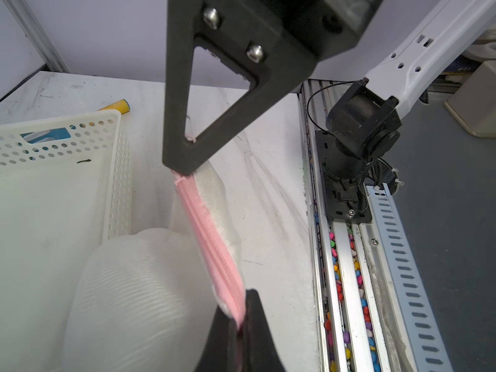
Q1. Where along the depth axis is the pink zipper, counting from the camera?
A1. ~3.2 inches

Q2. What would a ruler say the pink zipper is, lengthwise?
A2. ~2.6 inches

